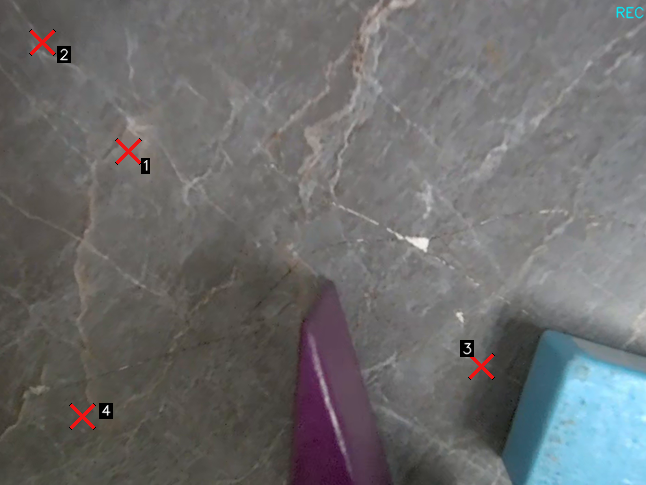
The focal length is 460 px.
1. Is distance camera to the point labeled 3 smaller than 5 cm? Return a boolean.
false
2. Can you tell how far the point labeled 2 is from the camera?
Close to 9.5 cm.
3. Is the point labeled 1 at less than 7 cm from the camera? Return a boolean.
false
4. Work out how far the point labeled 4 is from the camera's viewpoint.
Estimated at 10.3 cm.
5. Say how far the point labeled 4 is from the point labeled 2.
Close to 7.1 cm.
